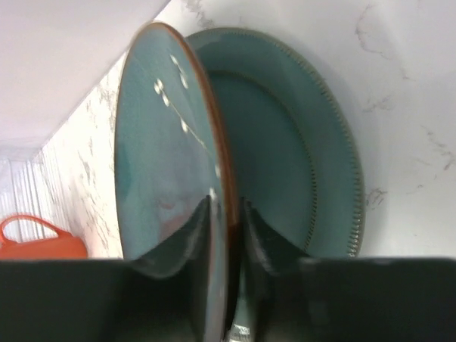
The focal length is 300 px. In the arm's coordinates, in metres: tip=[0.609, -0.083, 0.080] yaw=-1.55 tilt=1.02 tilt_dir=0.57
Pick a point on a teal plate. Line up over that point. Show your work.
Teal plate: at (299, 174)
Going straight down, the gripper lands at: (276, 193)
Error right in the picture ≈ 0.016 m
Error up in the picture ≈ 0.013 m
Picture right, in the arm's axes = (cos(yaw), sin(yaw)) = (cos(-1.55), sin(-1.55)) = (0.021, -1.000)
Picture up, in the arm's axes = (-sin(yaw), cos(yaw)) = (1.000, 0.021)
Move = error right · picture right + error up · picture up = 0.016 · (0.021, -1.000) + 0.013 · (1.000, 0.021) = (0.013, -0.016) m
New position = tip + move = (0.609, -0.083) + (0.013, -0.016) = (0.622, -0.099) m
Length of the move = √(0.013² + (-0.016)²) = 0.021 m
Lined up before moving (within 0.02 m)? 0.021 ≥ 0.02, so no
